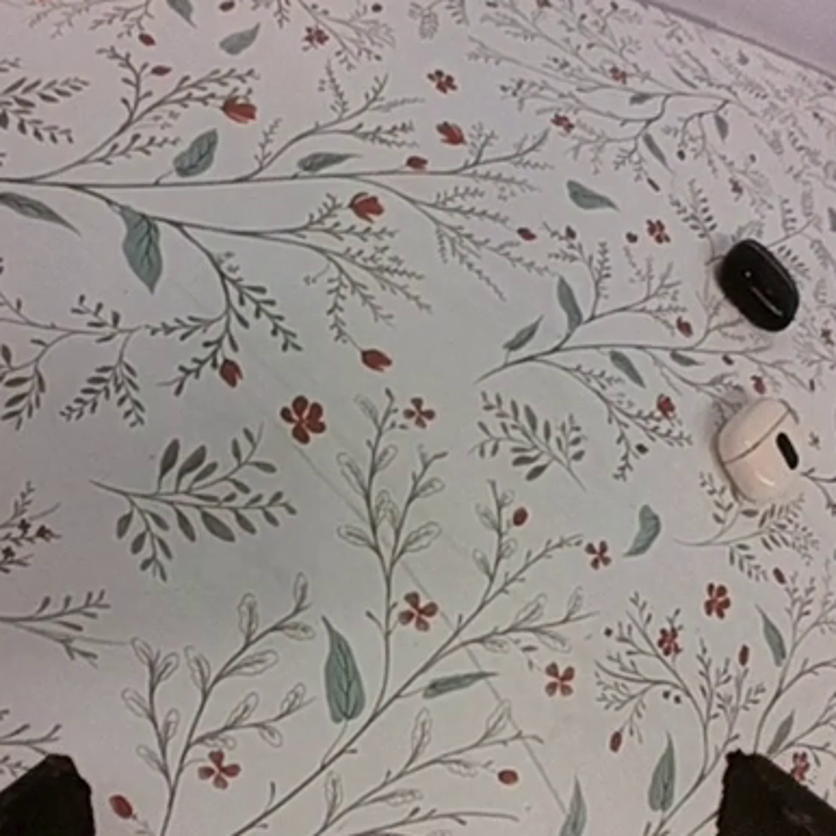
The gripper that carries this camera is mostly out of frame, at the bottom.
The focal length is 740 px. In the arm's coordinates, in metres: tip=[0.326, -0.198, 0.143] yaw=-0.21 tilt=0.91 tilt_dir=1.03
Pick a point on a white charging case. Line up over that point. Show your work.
White charging case: at (763, 440)
Where the gripper would land: (234, 758)
Gap right in the picture ~ 0.229 m
Gap up in the picture ~ 0.131 m
Picture right, in the arm's axes = (cos(yaw), sin(yaw)) = (cos(-0.21), sin(-0.21)) = (0.978, -0.208)
Picture up, in the arm's axes = (-sin(yaw), cos(yaw)) = (0.208, 0.978)
Move = gap right * picture right + gap up * picture up = 0.229 * (0.978, -0.208) + 0.131 * (0.208, 0.978) = (0.251, 0.080) m
Target = tip + move = (0.326, -0.198) + (0.251, 0.080) = (0.577, -0.118) m
Distance to move = sqrt(0.251**2 + 0.080**2) = 0.263 m
Lined up already (within 0.02 m)? 0.263 >= 0.02, so no
